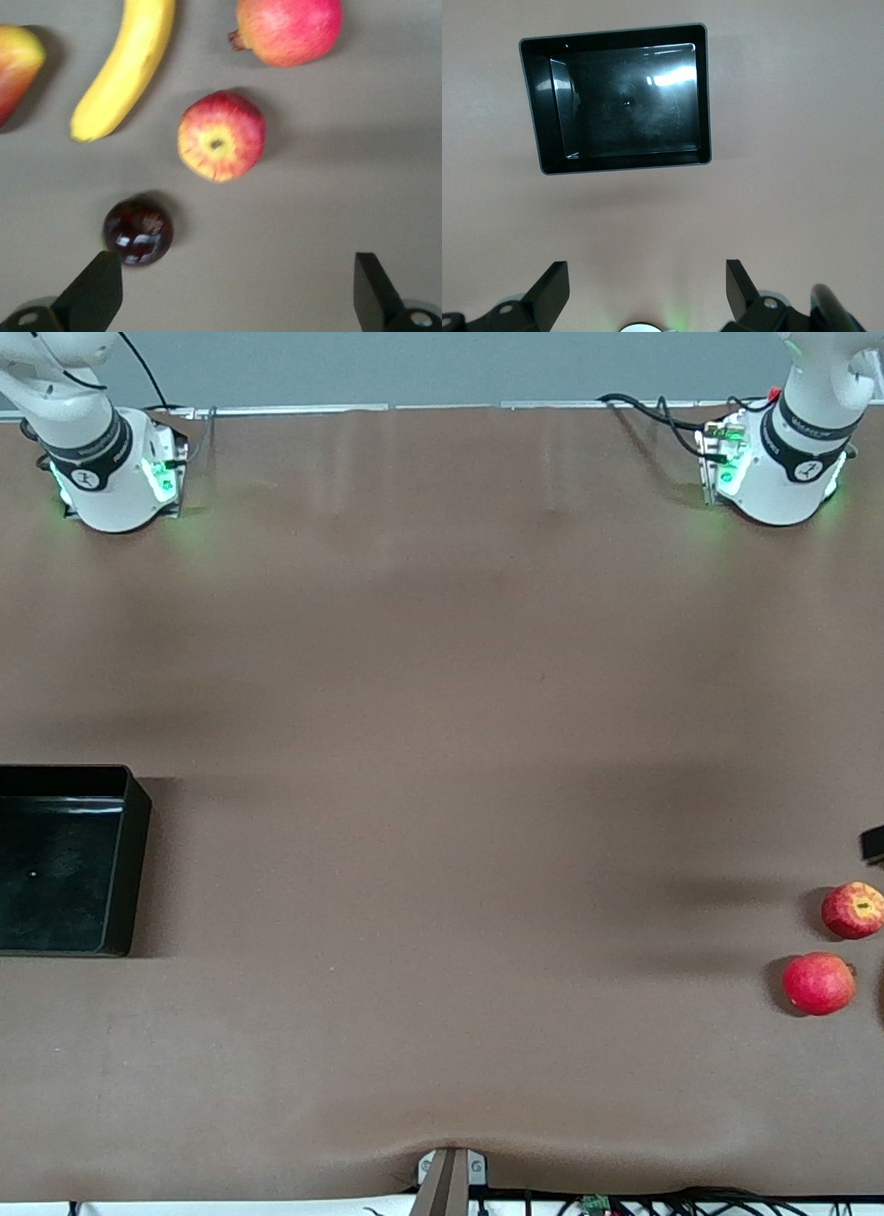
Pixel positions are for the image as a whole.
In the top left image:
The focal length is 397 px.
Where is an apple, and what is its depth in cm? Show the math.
Position in the image: (221, 135)
Endpoints: (190, 169), (253, 105)
Span in the image = sqrt((253 - 190)**2 + (169 - 105)**2) = 90 px
Actual span ~ 6.9 cm
Distance = focal length * actual span / span in the image = 397 * 6.9 / 90 = 30.4 cm
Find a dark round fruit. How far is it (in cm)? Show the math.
Position in the image: (138, 232)
Endpoints: (115, 206), (161, 256)
Span in the image = sqrt((161 - 115)**2 + (256 - 206)**2) = 68 px
Actual span ~ 5.9 cm
Distance = focal length * actual span / span in the image = 397 * 5.9 / 68 = 34.4 cm
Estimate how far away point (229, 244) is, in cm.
38.4
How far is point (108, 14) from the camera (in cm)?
34.5
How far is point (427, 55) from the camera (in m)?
0.34
